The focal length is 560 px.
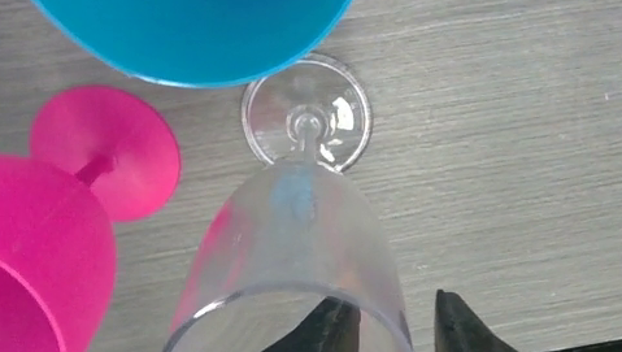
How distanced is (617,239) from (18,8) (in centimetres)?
34.8

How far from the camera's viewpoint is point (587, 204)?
0.32 m

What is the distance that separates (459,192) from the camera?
0.32 m

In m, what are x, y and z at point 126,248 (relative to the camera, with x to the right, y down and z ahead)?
(-0.103, 0.042, 0.337)

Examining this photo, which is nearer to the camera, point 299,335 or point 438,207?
point 299,335

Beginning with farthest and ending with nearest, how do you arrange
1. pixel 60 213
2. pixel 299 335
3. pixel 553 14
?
pixel 553 14 > pixel 60 213 > pixel 299 335

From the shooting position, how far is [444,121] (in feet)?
1.00

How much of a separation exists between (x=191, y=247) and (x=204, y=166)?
50 millimetres

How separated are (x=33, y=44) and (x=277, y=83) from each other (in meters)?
0.12

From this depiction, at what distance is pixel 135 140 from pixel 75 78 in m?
0.04

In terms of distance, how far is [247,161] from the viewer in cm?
31.7

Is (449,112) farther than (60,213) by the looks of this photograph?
Yes

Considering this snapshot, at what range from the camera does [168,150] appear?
0.31 m

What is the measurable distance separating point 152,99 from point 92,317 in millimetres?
144

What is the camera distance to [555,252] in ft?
1.08

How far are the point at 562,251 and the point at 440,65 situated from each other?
0.14m

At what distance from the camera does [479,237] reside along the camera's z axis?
328mm

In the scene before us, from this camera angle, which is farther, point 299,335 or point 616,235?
point 616,235

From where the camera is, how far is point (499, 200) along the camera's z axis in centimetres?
31.9

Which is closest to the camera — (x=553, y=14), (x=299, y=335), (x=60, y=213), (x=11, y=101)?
(x=299, y=335)

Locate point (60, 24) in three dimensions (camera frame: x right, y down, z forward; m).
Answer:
(-0.053, -0.032, 0.134)

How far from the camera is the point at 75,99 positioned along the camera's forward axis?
306 mm

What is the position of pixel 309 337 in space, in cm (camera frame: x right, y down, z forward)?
(0.0, 3.0, 10.5)
